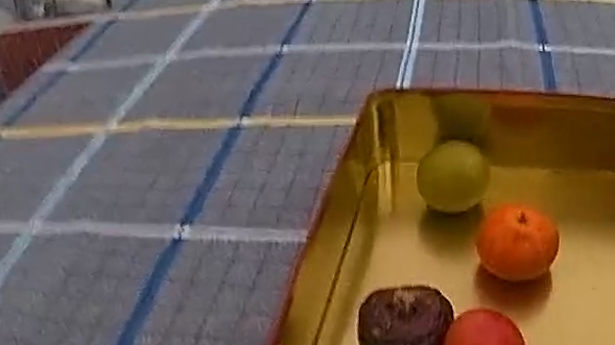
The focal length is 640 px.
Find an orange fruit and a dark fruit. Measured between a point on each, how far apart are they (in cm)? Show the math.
Orange fruit: pixel (519, 242), depth ≈ 26.8 cm
Dark fruit: pixel (402, 322), depth ≈ 25.0 cm
Offset in the image plane ≈ 6.4 cm
Depth offset = 26.8 − 25.0 = 1.8 cm
Straight-line distance = √(offset in the image plane² + depth offset²) = √(6.4² + 1.8²) = 6.6 cm
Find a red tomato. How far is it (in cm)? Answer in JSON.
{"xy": [483, 341], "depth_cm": 23.0}
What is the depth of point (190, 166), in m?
0.40
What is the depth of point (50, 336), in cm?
30.7
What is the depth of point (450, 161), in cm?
31.0
